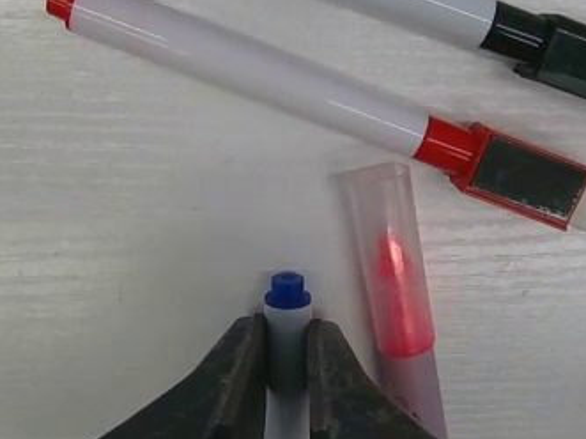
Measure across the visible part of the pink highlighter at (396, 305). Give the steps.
Physical size ≈ 1.2 cm
Edges: (371, 311), (428, 299)
Size in pixels = √((428 − 371)² + (311 − 299)²) = 58 px
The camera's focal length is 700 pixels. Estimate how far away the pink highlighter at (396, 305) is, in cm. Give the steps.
Distance = focal length × physical size ÷ size in pixels = 700 × 1.2 ÷ 58 = 14.5 cm
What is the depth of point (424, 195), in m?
0.14
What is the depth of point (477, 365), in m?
0.16
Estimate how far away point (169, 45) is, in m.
0.12
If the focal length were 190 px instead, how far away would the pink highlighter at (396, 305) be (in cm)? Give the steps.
Distance = focal length × physical size ÷ size in pixels = 190 × 1.2 ÷ 58 = 3.9 cm
